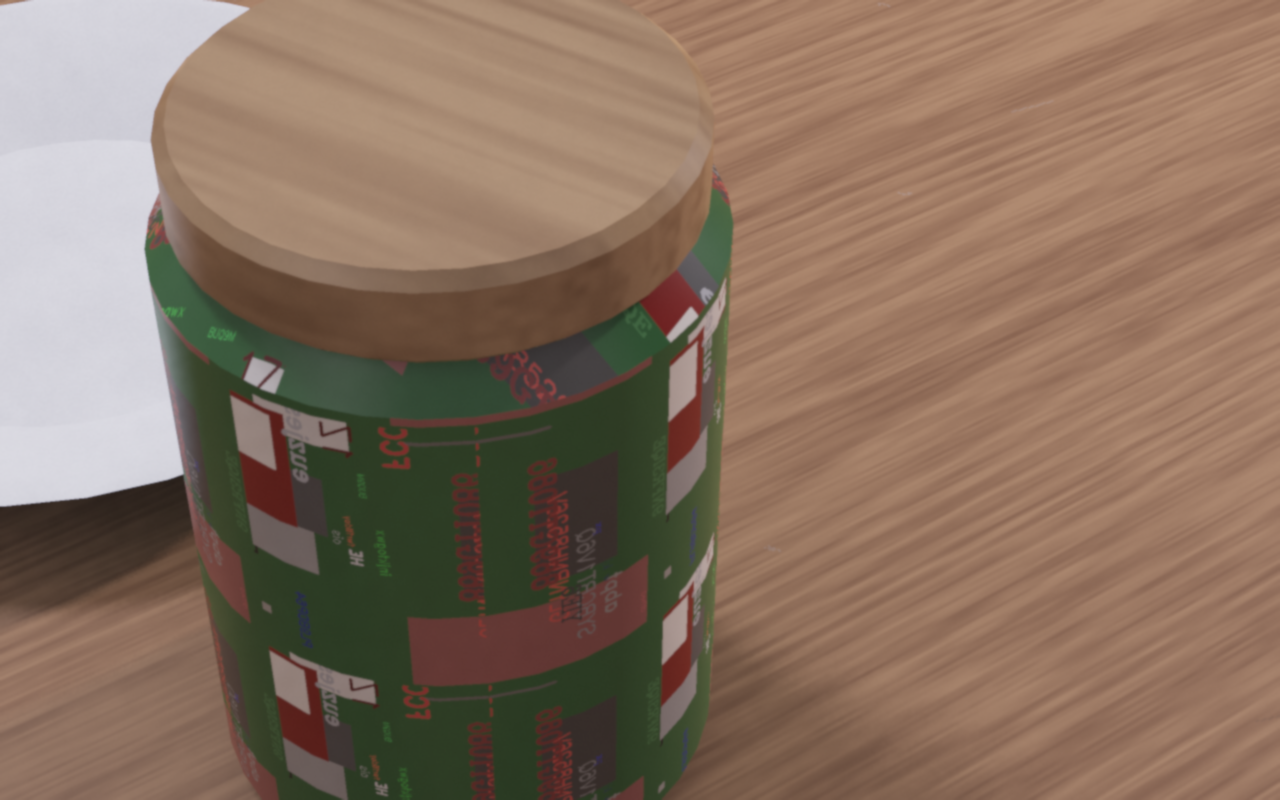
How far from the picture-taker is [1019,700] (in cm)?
38.3

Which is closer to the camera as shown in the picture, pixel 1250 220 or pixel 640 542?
pixel 640 542

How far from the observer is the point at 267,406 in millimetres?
286

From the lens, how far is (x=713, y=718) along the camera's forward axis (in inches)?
14.92

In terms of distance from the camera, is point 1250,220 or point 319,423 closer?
point 319,423

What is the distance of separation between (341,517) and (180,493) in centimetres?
13.2

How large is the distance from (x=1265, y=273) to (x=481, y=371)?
0.800ft

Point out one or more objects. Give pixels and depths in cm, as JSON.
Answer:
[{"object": "jar", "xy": [448, 391], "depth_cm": 28.1}]

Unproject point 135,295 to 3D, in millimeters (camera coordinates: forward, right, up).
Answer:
(454, -103, 21)

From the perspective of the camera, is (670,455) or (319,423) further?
(670,455)

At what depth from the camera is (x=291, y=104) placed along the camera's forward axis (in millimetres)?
296

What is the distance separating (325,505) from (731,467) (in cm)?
14.3

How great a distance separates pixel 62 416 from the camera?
42.7cm

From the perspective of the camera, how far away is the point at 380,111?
0.29 meters

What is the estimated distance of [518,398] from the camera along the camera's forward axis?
11.10 inches

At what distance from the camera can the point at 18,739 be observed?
1.227 feet

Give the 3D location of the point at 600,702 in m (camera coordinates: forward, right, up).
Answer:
(0.328, -0.006, -0.045)

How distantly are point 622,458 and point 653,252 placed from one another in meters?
0.03
